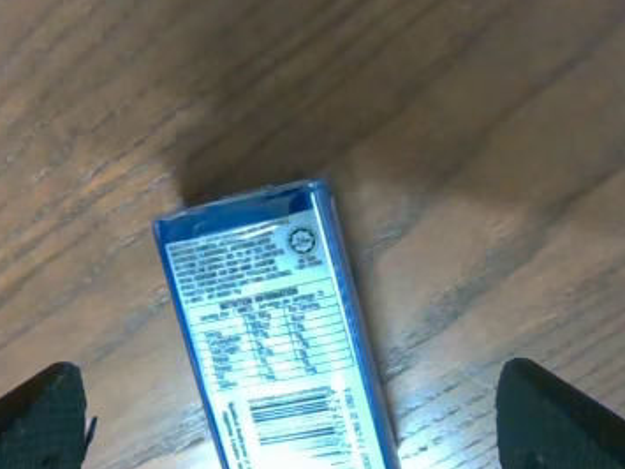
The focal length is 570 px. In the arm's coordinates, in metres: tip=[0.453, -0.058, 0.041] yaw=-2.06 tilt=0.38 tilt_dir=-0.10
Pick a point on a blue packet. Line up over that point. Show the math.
Blue packet: pixel (250, 245)
Going straight down, the gripper lands at: (302, 350)
Error right in the image ≈ -0.012 m
Error up in the image ≈ 0.022 m
Image right, in the arm's axes = (cos(yaw), sin(yaw)) = (cos(-2.06), sin(-2.06)) = (-0.470, -0.883)
Image up, in the arm's axes = (-sin(yaw), cos(yaw)) = (0.883, -0.470)
Move = error right × image right + error up × image up = -0.012 × (-0.470, -0.883) + 0.022 × (0.883, -0.470) = (0.025, 0.000) m
New position = tip + move = (0.453, -0.058) + (0.025, 0.000) = (0.478, -0.058) m
Distance to move = √(0.025² + 0.000²) = 0.025 m
Lined up already (within 0.02 m)? 0.025 ≥ 0.02, so no
